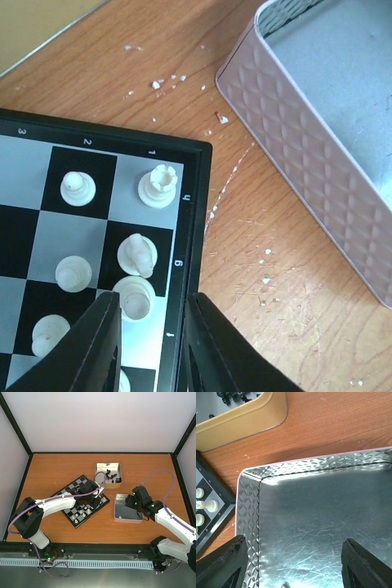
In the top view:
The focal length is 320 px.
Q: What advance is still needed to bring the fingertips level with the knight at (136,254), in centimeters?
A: 2.8 cm
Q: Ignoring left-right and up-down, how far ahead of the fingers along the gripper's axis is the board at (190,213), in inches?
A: 2.6 in
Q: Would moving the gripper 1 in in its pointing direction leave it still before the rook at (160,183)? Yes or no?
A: yes
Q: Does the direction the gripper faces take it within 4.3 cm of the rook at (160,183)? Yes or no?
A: yes
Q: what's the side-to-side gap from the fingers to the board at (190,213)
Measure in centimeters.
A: right: 1.8 cm
